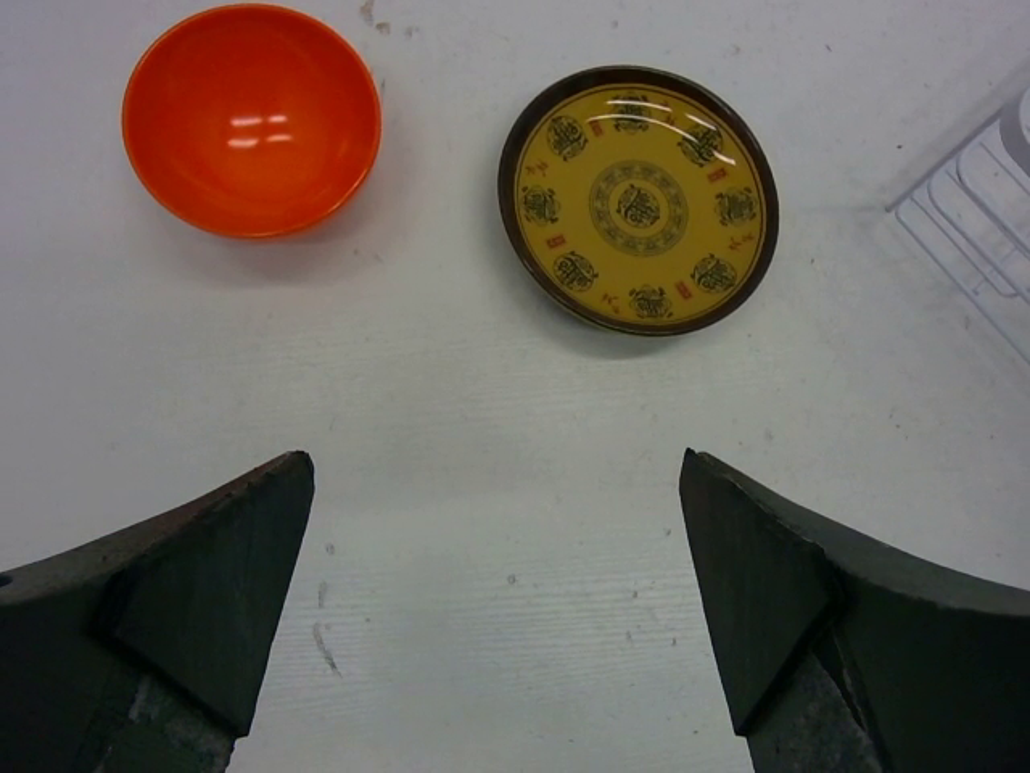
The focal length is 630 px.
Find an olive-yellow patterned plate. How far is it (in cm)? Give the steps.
Position in the image: (638, 192)
Opposite edges: (501, 201), (776, 201)
Apparent size = 776 - 501 = 275 px
Physical size ≈ 15.0 cm
Distance from the camera = focal length × physical size / apparent size = 630 × 15.0 / 275 = 34.4 cm
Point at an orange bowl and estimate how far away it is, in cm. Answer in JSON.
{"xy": [251, 121], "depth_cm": 30.7}
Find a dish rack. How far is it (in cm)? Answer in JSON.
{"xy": [963, 213], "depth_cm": 37.6}
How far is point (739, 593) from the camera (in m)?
0.111
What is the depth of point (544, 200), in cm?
32.8
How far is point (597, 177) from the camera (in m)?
0.336
